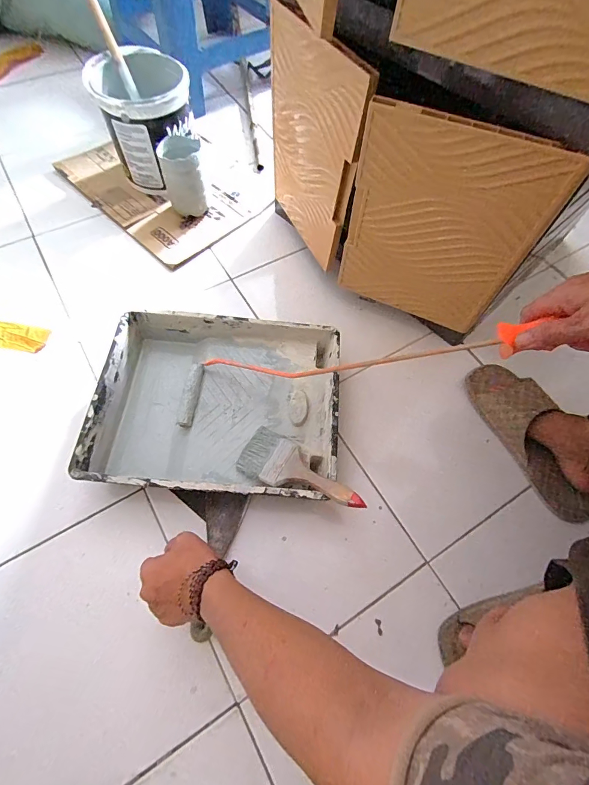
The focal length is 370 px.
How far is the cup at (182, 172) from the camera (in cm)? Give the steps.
Edges: (175, 135), (193, 218)
Real size across the line of sight: about 16.8 cm
Size in pixels = sqrt((193 - 175)^2 + (218 - 135)^2) = 85 px
Distance = focal length * real size / size in pixels = 370 * 16.8 / 85 = 73.1 cm
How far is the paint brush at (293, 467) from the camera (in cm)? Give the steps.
Edges: (243, 448), (367, 507)
Real size across the line of sight: about 18.4 cm
Size in pixels = sqrt((367 - 243)^2 + (507 - 448)^2) = 137 px
Distance = focal length * real size / size in pixels = 370 * 18.4 / 137 = 49.7 cm
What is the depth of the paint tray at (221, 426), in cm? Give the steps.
Edges: (87, 408), (338, 427)
Real size across the line of sight: about 38.5 cm
Size in pixels = sqrt((338 - 87)^2 + (427 - 408)^2) = 252 px
Distance = focal length * real size / size in pixels = 370 * 38.5 / 252 = 56.5 cm
